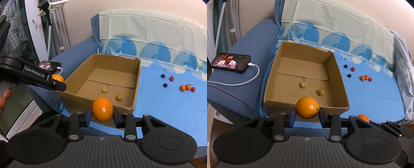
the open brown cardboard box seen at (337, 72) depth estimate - 42 cm.
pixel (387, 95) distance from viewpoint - 60 cm.
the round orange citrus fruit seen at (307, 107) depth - 13 cm.
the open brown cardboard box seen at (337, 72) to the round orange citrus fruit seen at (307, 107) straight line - 33 cm.
